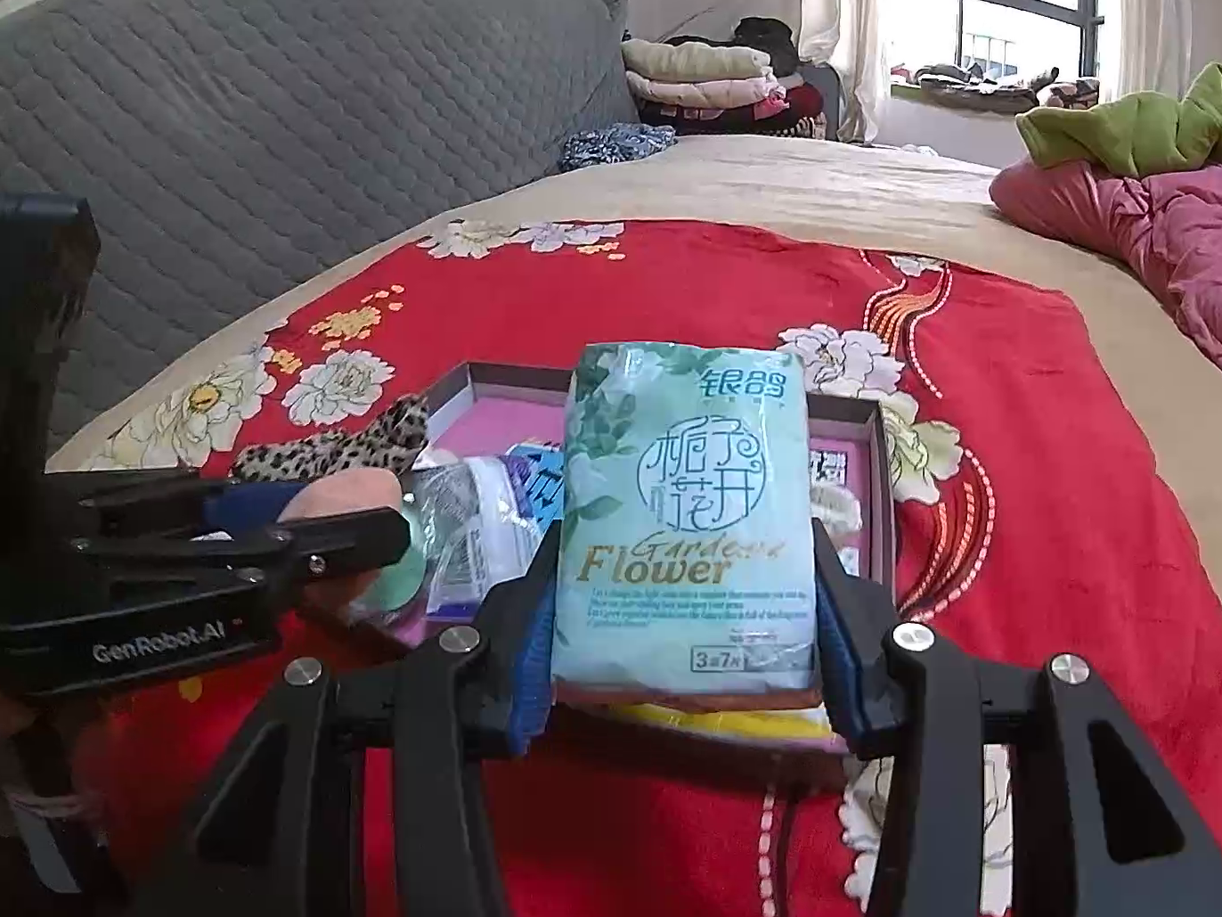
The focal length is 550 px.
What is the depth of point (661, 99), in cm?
169.0
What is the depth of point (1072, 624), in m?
0.202
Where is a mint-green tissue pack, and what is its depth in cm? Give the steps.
Position in the image: (685, 516)
Endpoints: (561, 526), (811, 526)
Apparent size = 811 - 561 = 250 px
True size: about 4.7 cm
Distance = focal length * true size / apparent size = 550 * 4.7 / 250 = 10.3 cm
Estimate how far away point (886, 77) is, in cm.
212.1
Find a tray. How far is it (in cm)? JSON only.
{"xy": [882, 480], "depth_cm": 27.2}
